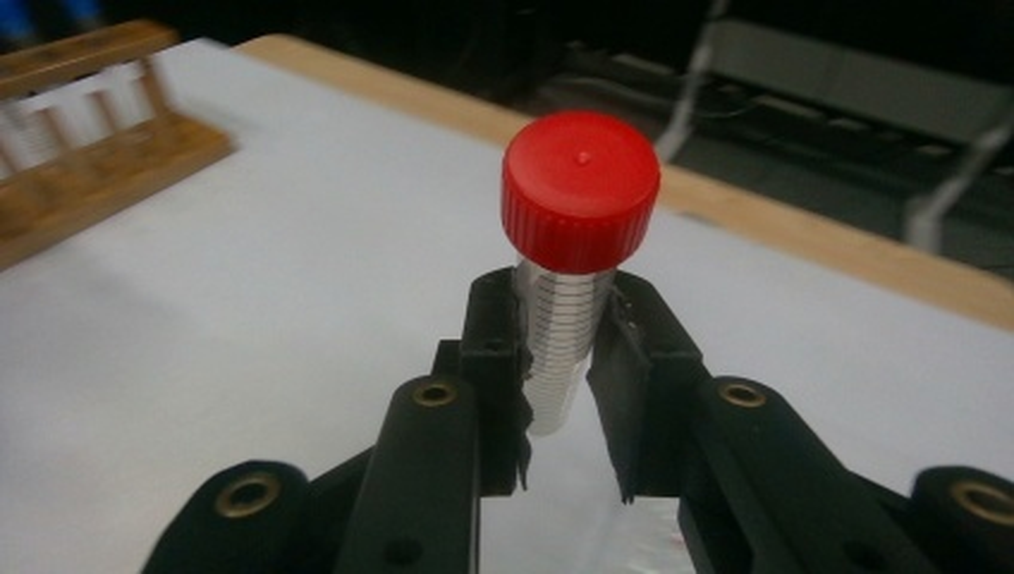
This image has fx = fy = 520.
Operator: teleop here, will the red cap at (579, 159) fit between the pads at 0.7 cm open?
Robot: nope
